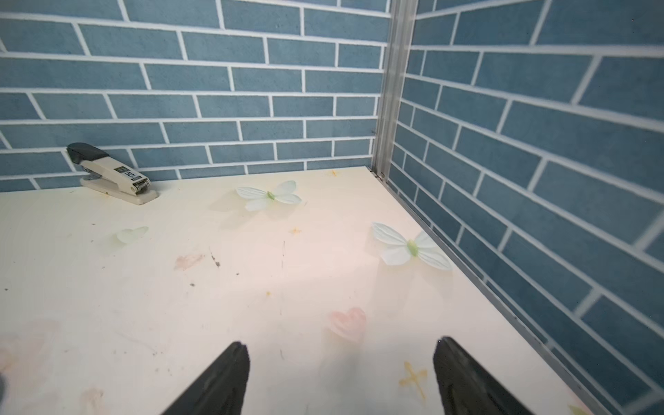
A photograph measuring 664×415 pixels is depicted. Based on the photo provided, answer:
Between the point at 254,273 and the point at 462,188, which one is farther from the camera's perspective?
the point at 462,188

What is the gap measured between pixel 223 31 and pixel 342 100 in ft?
0.741

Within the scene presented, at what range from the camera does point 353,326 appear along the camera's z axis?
0.219 m

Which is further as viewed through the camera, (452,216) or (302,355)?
(452,216)

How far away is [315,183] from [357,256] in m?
0.195

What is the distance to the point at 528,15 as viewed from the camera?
237 millimetres

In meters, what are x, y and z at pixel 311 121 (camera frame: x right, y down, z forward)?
(-0.039, -0.169, 0.471)

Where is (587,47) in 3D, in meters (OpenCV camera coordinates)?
(0.218, -0.130, 0.197)

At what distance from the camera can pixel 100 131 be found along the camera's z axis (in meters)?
0.382

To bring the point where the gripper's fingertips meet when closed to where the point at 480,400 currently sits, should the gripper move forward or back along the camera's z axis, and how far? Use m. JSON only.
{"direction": "back", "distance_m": 0.031}

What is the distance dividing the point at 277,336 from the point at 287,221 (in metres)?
0.164

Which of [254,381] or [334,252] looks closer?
[254,381]

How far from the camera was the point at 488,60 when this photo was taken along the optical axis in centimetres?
28.2

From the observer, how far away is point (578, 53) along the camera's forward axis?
0.203 metres

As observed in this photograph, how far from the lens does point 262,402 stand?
167 millimetres

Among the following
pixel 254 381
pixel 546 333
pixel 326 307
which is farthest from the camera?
pixel 546 333

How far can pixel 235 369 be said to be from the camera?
0.273 ft

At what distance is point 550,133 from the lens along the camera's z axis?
228 mm

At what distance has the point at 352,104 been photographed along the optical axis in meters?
0.477

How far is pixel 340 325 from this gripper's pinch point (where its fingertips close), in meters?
0.134

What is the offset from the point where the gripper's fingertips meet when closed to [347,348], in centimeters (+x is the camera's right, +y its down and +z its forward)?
(1.3, 6.1, 10.7)

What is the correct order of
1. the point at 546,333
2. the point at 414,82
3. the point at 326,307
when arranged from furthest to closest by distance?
the point at 414,82, the point at 546,333, the point at 326,307

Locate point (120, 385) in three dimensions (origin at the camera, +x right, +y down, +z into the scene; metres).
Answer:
(-0.153, 0.117, 0.168)

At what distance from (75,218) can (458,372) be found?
469 mm

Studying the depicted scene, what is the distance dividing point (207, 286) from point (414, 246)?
0.259 m

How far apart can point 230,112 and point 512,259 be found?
0.478m

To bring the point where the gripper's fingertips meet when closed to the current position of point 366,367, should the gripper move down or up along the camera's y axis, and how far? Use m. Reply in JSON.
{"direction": "down", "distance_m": 0.069}
